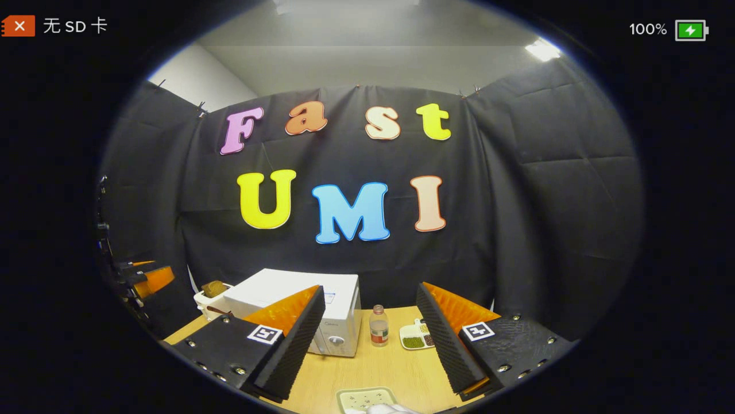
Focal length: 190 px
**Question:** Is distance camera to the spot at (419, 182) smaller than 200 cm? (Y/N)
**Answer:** Y

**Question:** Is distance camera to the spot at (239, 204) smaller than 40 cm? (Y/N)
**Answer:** N

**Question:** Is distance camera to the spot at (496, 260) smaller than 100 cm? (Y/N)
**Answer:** Y

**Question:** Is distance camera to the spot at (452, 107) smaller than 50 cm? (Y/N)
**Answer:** N

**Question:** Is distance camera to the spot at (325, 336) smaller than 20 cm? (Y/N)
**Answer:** N

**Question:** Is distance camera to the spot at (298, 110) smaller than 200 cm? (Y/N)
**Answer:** Y

